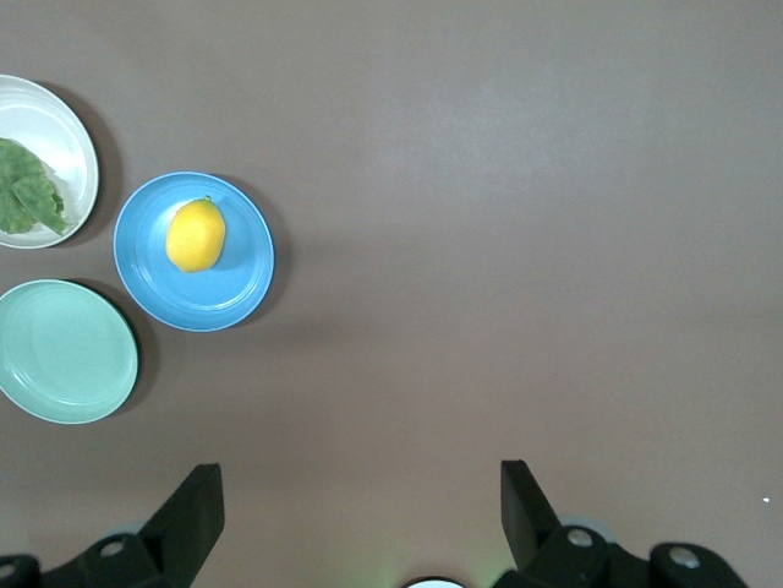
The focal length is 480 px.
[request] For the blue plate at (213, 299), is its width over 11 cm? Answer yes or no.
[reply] Yes
